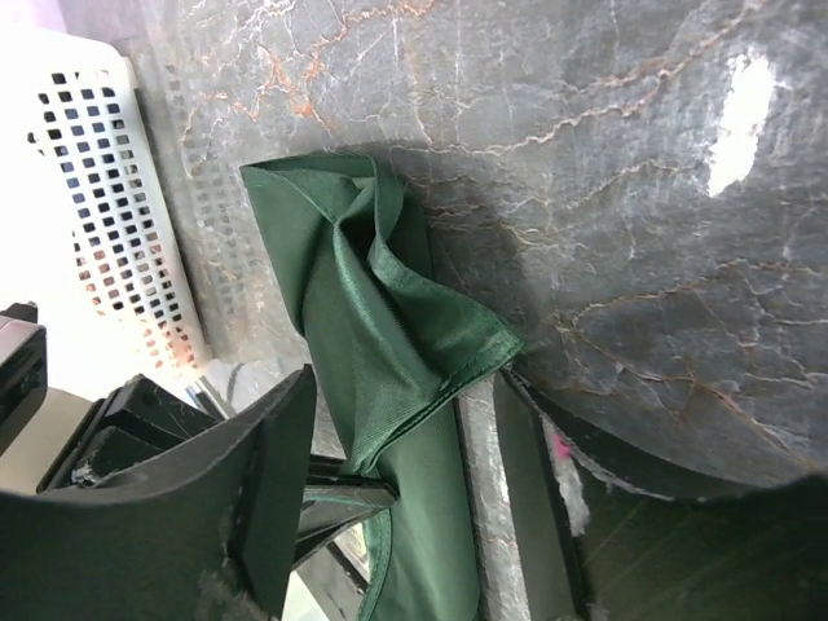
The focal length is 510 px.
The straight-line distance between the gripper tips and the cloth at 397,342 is 1.4 cm.
